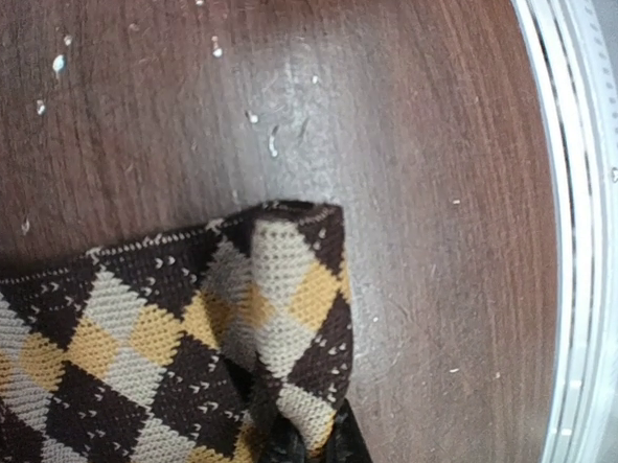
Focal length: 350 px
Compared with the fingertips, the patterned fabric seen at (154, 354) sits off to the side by 4 centimetres to the left.
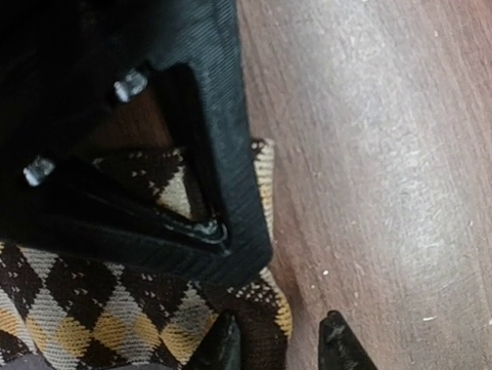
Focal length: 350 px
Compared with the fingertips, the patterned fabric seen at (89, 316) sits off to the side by 7 centimetres to the left.
